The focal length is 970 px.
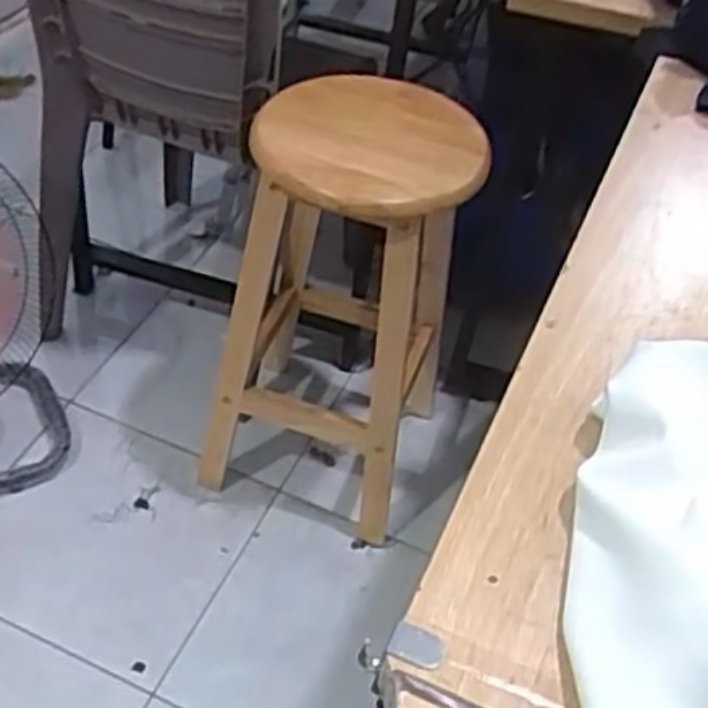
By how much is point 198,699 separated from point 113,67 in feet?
3.127

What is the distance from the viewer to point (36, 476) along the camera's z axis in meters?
1.578

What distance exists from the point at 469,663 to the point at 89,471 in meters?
1.230

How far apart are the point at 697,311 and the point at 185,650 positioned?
37.15 inches

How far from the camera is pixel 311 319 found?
173.1 cm

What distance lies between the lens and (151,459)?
5.335 feet

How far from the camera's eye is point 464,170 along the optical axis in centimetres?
122.5

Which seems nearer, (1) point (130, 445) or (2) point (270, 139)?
(2) point (270, 139)

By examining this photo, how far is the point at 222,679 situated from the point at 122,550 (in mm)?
288

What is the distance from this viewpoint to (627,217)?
2.655 feet

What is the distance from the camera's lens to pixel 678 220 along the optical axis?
82.0cm

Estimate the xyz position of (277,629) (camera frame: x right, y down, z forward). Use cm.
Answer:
(-11.4, 41.2, 142.7)

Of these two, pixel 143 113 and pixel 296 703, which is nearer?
pixel 296 703

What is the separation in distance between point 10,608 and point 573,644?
112.9 cm

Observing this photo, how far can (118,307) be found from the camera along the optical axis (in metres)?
1.957

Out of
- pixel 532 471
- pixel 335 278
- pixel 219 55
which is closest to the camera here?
pixel 532 471

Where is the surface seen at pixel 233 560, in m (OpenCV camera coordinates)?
(-0.191, 0.327, 1.517)

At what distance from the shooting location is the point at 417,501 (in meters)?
1.594

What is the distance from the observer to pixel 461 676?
49.2 cm

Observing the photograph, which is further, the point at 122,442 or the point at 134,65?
the point at 122,442

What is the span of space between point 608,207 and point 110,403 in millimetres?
1368

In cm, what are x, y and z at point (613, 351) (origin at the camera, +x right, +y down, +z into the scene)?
(17.9, -0.1, 69.4)

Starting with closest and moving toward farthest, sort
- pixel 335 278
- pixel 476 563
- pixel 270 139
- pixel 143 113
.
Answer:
pixel 476 563
pixel 270 139
pixel 143 113
pixel 335 278
